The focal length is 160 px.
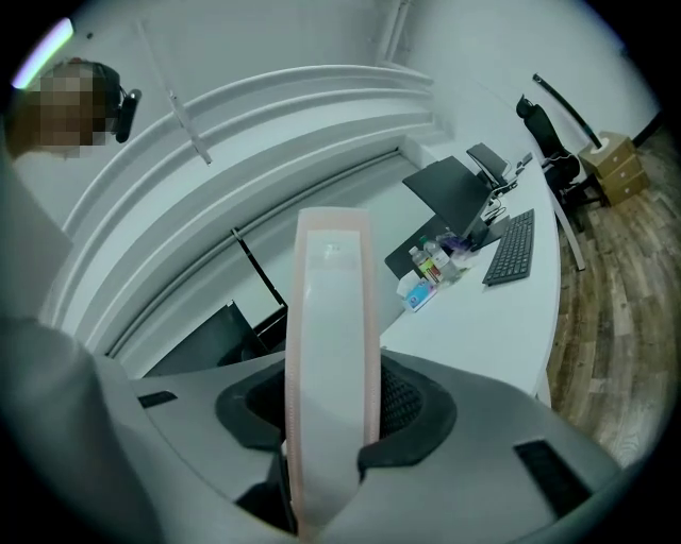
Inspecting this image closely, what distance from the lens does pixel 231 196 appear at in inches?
33.21

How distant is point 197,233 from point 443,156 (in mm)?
2152

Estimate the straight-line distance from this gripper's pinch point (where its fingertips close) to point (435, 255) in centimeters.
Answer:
59.1

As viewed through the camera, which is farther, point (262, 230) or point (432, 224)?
point (262, 230)

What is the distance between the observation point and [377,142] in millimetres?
1189

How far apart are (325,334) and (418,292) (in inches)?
24.81

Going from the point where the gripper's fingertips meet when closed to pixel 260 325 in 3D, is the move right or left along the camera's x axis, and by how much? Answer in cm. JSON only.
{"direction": "left", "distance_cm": 44.7}

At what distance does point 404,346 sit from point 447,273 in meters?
0.322

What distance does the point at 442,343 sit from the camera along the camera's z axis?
0.331 m

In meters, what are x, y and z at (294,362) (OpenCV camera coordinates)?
(-0.024, 0.051, 0.077)

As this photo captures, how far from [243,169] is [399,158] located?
1.468 m

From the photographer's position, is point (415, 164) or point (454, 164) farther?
point (415, 164)

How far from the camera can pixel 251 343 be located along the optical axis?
44.6 centimetres

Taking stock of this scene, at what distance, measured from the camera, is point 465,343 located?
0.884 ft

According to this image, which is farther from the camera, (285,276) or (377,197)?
(377,197)

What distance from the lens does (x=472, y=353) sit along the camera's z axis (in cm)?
23.2

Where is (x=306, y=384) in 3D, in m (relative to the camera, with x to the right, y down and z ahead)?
(-0.017, 0.062, 0.074)

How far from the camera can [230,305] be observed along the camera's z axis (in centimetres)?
47.0

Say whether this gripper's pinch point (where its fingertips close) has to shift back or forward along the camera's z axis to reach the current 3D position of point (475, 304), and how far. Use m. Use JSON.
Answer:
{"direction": "forward", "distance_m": 0.239}

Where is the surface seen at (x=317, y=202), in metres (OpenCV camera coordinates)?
(-0.153, -0.487, 1.131)

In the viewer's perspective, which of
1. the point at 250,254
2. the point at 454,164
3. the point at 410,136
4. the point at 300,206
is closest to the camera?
the point at 454,164

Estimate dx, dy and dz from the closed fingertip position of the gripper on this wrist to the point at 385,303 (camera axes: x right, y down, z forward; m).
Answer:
(0.297, 0.163, 0.842)

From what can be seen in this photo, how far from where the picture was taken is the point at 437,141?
1.357 meters

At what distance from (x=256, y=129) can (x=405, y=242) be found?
1.101 m

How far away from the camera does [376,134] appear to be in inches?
47.48

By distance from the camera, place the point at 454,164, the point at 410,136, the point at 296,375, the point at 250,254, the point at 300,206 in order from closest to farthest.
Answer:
the point at 296,375, the point at 454,164, the point at 250,254, the point at 300,206, the point at 410,136

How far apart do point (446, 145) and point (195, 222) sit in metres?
2.477
